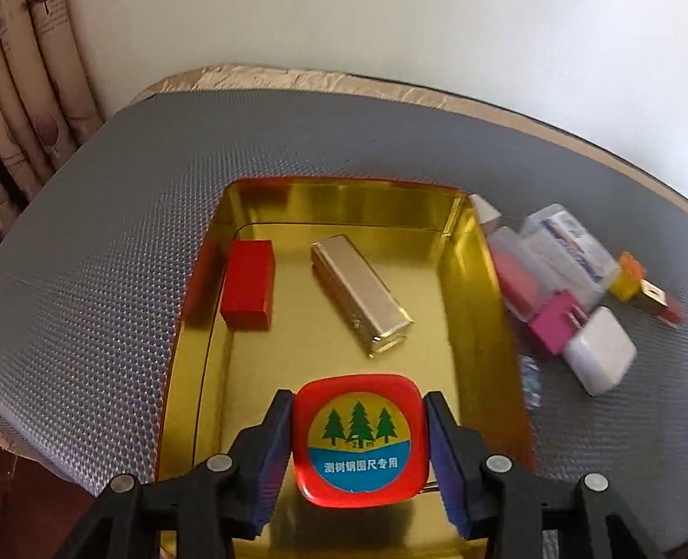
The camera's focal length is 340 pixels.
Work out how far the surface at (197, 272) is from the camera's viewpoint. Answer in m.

0.195 m

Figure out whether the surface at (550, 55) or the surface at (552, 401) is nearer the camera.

the surface at (552, 401)

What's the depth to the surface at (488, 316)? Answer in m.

0.201 m

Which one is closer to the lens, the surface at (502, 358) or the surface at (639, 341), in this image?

the surface at (502, 358)

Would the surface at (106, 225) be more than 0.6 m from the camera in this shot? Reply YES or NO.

NO

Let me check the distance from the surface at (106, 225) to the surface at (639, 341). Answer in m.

0.525 m

